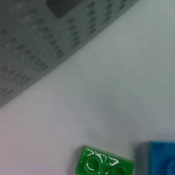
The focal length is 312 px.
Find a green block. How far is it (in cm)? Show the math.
Position in the image: (105, 165)
Opposite edges: (78, 159), (129, 159)
Size in pixels = 129 − 78 = 51 px
Physical size ≈ 2.9 cm
Depth = focal length × physical size ÷ size in pixels = 312 × 2.9 ÷ 51 = 17.7 cm
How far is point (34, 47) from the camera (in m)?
0.118
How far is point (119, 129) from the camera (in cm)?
19.1
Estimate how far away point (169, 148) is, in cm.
18.4
